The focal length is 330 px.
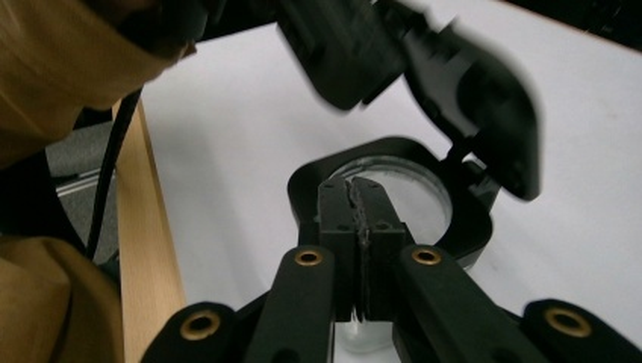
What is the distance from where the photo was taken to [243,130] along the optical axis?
0.309 m

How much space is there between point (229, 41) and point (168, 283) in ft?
1.087

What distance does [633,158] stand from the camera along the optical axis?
0.843ft

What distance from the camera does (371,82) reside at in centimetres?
10.5

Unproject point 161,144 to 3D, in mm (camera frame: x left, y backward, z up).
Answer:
(146, -302, 34)

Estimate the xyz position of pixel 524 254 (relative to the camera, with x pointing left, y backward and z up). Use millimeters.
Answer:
(-130, -208, -47)

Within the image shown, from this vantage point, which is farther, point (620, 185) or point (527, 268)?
point (620, 185)

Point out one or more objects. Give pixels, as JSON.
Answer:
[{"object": "lid", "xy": [485, 106]}]

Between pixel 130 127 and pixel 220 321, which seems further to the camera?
pixel 130 127

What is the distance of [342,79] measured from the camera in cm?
10.8

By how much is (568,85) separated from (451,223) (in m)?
0.302

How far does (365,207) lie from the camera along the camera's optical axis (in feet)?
0.272

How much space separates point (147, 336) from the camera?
0.666 ft

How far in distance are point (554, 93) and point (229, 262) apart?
339mm

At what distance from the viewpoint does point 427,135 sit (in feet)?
0.955

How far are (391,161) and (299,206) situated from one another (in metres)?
0.059

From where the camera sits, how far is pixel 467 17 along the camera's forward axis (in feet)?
1.475

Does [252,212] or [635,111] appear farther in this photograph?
[635,111]
